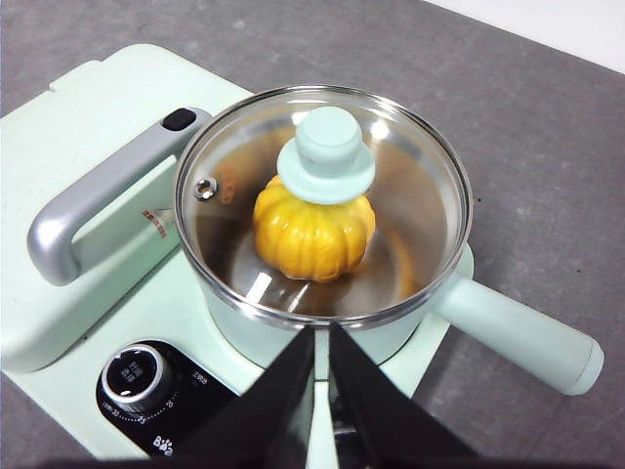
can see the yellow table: No
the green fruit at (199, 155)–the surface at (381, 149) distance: No green fruit in view
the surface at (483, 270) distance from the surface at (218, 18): 45 centimetres
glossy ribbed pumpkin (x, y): (315, 237)
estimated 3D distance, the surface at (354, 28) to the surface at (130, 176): 42 centimetres
